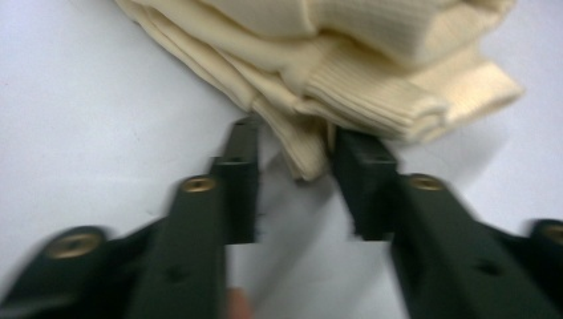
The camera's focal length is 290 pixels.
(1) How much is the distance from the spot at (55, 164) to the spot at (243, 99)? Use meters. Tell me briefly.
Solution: approx 0.075 m
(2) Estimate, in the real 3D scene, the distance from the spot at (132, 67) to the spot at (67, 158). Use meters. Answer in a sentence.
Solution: The distance is about 0.049 m.
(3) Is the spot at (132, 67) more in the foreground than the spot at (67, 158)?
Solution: no
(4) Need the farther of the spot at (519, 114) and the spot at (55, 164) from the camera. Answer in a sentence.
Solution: I'd go with the spot at (519, 114).
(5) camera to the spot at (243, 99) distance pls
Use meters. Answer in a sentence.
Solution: That's 0.107 m.
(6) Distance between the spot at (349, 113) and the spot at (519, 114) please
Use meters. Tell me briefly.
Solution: Roughly 0.110 m in a straight line.
